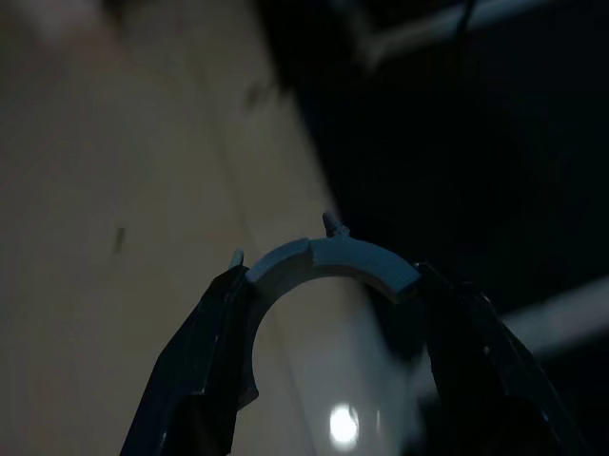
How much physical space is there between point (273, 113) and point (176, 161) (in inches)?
9.41

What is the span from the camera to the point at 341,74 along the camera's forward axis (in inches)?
35.13

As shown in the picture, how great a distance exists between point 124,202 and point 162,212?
0.300 ft

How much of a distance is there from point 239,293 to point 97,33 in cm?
110.2

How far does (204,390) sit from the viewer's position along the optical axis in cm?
6.6

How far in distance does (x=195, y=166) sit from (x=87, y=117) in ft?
1.014

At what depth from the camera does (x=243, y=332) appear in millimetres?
89

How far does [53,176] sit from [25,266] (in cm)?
20.6

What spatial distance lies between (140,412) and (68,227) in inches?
35.87

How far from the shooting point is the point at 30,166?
87.7 cm

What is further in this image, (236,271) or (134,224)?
(134,224)

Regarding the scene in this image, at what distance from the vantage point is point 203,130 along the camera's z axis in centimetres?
86.7

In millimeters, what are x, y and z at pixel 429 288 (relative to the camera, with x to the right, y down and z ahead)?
(29, 15, 93)

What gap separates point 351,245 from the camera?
0.100 m

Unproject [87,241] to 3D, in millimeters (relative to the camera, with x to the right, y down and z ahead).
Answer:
(-470, 32, 822)

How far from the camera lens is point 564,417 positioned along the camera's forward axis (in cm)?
6.1

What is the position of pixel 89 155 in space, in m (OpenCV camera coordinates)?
(-0.491, -0.161, 0.870)

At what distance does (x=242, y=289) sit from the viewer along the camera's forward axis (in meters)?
0.090

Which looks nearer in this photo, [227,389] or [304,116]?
[227,389]

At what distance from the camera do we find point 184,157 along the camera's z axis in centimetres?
84.9
